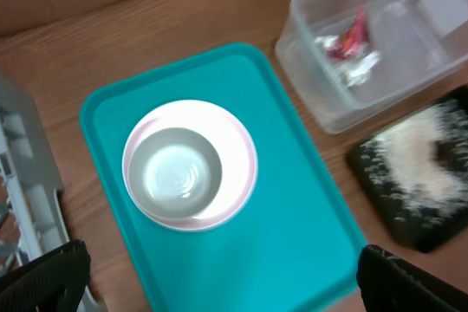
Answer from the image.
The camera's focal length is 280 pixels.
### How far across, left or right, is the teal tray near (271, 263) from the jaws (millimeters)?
right by 65 millimeters

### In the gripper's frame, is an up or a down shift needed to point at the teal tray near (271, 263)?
down

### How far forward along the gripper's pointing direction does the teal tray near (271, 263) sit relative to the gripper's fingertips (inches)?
~8.6 inches

